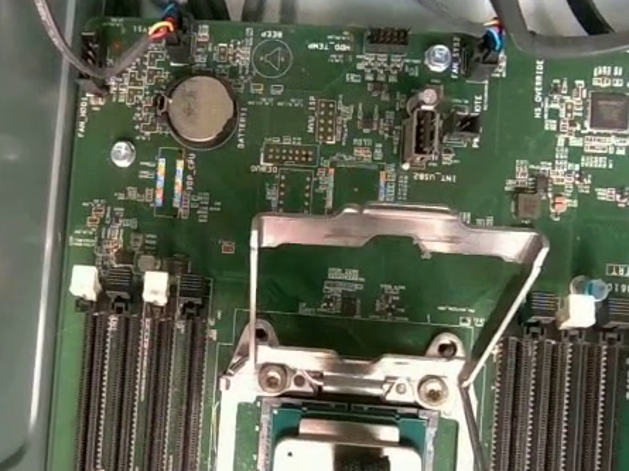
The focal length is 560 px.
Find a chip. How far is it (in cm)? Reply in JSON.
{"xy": [609, 106], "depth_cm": 16.5}
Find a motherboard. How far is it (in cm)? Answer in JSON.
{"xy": [416, 180], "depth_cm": 16.8}
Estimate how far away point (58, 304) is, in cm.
17.1
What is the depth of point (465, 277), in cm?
16.6
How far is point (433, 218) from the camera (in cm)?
11.0
